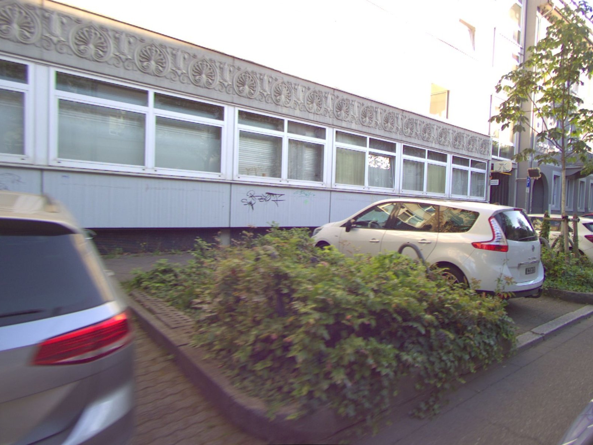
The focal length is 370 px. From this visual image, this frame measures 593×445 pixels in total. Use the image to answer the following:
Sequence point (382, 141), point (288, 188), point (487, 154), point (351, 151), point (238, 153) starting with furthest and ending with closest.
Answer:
point (487, 154), point (382, 141), point (351, 151), point (288, 188), point (238, 153)

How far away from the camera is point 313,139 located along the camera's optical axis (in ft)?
36.1

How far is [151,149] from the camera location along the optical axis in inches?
328

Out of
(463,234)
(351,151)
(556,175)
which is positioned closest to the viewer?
(463,234)

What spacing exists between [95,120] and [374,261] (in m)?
6.44

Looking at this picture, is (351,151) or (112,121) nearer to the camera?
(112,121)

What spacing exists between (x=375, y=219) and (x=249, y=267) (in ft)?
9.46

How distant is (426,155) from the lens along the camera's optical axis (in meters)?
14.4

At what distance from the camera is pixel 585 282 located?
6542mm

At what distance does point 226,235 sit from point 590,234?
30.1ft

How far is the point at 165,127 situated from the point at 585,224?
34.9 feet

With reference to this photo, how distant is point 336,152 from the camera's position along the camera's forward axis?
11.5 metres

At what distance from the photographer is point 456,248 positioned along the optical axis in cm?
537

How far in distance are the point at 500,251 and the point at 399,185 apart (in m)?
8.72

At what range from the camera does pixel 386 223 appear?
6520mm

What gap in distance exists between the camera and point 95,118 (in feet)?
25.8

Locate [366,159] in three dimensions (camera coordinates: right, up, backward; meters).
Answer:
(2.37, 2.05, -12.39)

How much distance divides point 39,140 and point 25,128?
0.29 m

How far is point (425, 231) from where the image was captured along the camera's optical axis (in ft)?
19.1

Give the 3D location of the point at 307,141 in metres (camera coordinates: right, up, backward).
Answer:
(0.33, 2.37, -11.17)

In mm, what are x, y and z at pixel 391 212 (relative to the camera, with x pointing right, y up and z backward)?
(1675, 166, -6388)

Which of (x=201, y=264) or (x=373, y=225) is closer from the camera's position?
(x=201, y=264)

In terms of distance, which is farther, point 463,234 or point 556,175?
point 556,175
